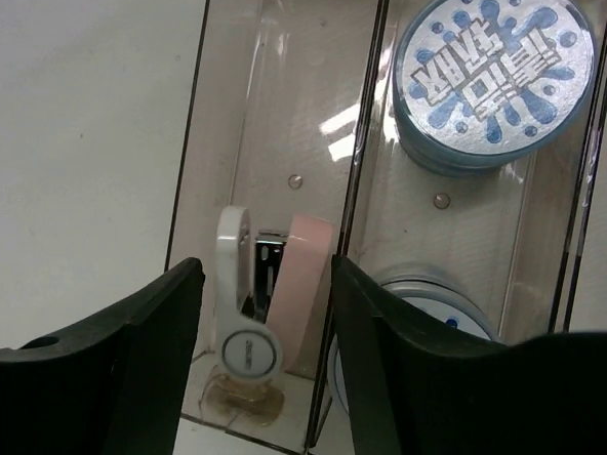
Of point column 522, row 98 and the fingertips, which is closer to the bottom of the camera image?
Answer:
the fingertips
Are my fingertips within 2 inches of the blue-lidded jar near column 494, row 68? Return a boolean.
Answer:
false
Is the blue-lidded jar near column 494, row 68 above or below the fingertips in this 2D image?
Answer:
above
